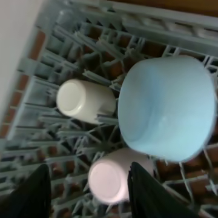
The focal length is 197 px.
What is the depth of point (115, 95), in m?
0.361
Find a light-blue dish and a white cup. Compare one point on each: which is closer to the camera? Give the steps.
Light-blue dish: pixel (167, 109), depth ≈ 17.4 cm
White cup: pixel (78, 99), depth ≈ 29.2 cm
Comparison: 17.4 < 29.2
Closer: light-blue dish
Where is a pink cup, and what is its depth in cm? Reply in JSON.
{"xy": [112, 178], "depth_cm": 24.2}
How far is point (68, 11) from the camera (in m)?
0.404
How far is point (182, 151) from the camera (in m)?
0.182
